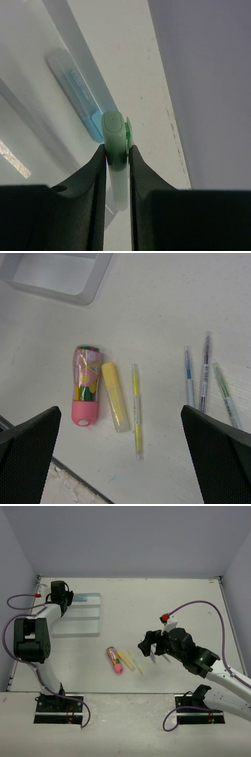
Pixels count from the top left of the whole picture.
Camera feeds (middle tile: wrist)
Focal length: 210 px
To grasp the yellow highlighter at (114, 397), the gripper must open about one inch.
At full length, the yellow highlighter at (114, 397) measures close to five inches.
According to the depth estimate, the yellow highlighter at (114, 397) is thirteen inches from the camera.
